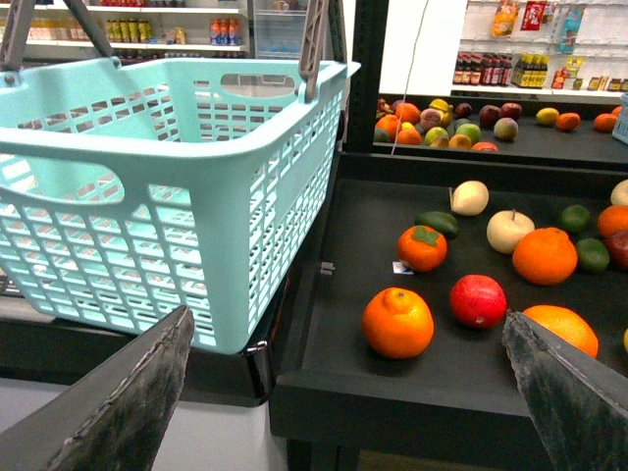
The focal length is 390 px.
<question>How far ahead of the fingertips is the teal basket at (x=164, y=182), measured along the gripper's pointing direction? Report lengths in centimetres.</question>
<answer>Roughly 11.7 cm.</answer>
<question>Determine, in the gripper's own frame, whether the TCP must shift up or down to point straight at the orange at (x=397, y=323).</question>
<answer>Down.</answer>
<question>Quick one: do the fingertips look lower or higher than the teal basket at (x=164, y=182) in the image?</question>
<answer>Lower.</answer>
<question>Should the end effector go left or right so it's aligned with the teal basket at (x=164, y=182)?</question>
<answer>Left.</answer>
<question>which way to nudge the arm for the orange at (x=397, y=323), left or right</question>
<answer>Right.</answer>
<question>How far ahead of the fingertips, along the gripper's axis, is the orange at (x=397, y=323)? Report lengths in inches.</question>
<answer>Roughly 11.1 in.</answer>
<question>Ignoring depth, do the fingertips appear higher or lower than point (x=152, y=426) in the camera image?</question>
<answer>Higher.</answer>
